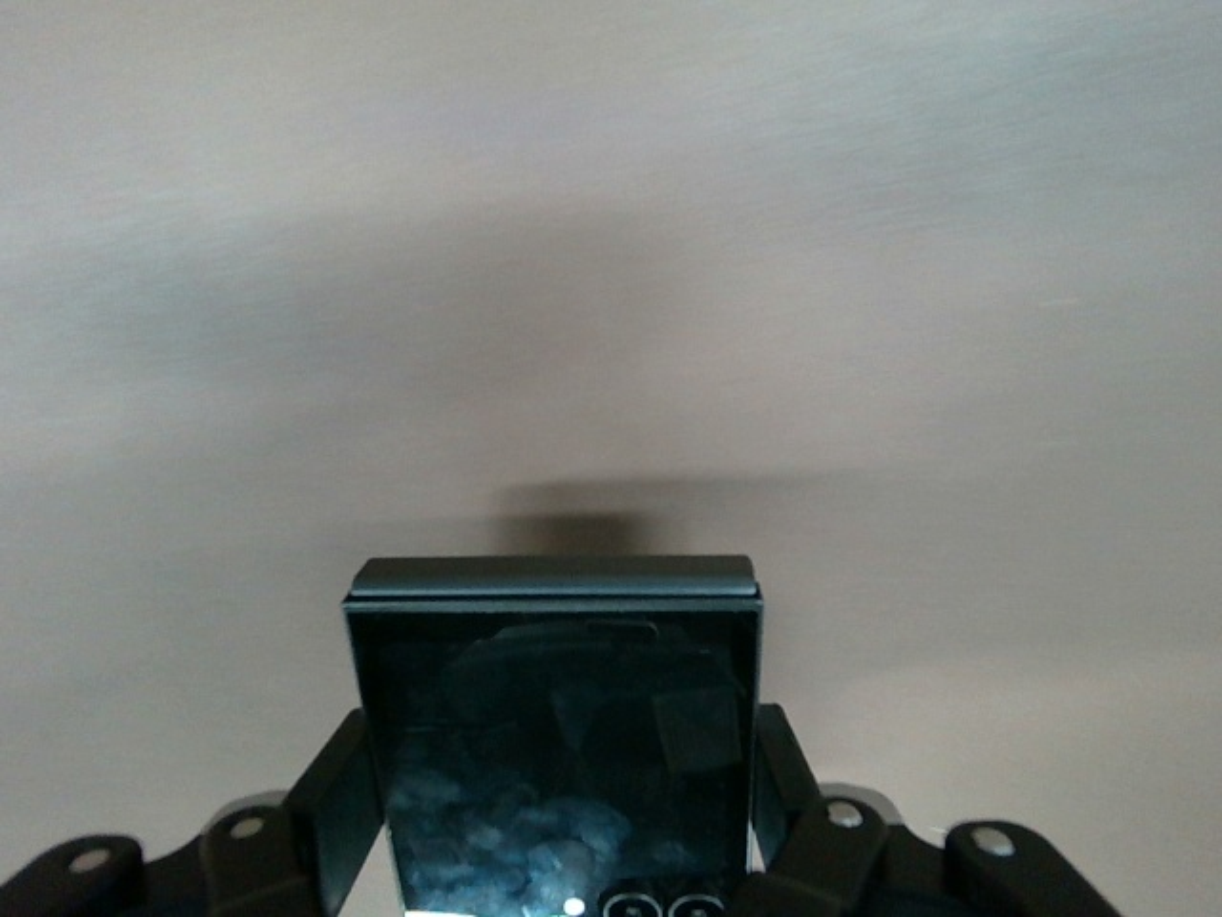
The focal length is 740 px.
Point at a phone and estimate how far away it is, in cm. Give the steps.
Pixel: (558, 702)
Opposite edges: (371, 736), (753, 736)
Apparent size = 753 - 371 = 382 px
Actual size ≈ 6.9 cm
Depth = focal length * actual size / apparent size = 740 * 6.9 / 382 = 13.4 cm
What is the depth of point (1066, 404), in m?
0.161
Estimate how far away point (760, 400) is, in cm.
16.1
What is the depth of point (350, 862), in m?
0.131
